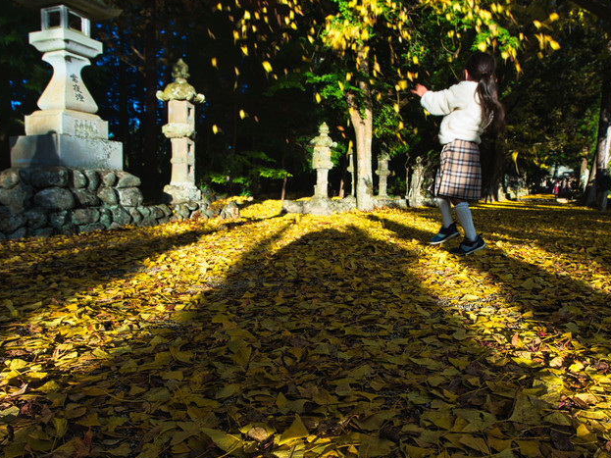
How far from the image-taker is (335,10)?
37.7 ft

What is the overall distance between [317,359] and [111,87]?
2457 centimetres

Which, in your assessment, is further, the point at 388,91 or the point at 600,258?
the point at 388,91

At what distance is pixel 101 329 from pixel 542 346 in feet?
7.87

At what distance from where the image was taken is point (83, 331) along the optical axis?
253cm

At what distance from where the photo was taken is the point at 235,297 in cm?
312

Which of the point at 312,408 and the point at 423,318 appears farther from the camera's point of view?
the point at 423,318

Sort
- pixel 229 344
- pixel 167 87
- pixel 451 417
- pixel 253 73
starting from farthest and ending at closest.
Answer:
pixel 253 73 → pixel 167 87 → pixel 229 344 → pixel 451 417

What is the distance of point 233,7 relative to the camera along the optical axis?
13.6 m

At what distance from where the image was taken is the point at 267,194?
63.7ft

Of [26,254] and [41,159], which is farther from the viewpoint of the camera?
[41,159]

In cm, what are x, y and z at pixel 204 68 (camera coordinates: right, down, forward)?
(-352, -585, 1659)

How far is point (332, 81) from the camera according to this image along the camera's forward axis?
11.7m

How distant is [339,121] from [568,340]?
1467 cm

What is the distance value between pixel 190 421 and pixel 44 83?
14397mm

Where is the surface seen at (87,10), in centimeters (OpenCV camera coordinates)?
(-334, -344, 749)

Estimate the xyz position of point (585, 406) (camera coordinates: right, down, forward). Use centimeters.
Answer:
(102, 65, 138)

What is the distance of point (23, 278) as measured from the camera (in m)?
3.90

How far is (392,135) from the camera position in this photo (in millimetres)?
15320

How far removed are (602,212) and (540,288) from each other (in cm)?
975

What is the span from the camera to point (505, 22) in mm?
9018

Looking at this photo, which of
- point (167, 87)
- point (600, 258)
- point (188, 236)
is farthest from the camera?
point (167, 87)

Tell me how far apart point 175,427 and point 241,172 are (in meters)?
14.1
